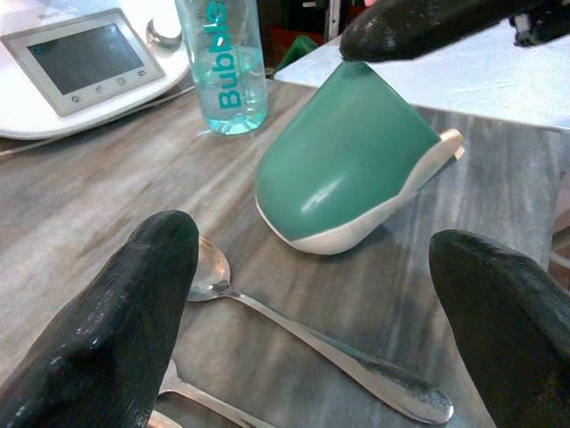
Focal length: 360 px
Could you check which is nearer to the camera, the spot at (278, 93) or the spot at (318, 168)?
The spot at (318, 168)
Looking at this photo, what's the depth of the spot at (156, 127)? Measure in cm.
38.3 cm
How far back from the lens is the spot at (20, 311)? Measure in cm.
21.4 cm
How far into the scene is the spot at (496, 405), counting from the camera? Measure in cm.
7.3 cm
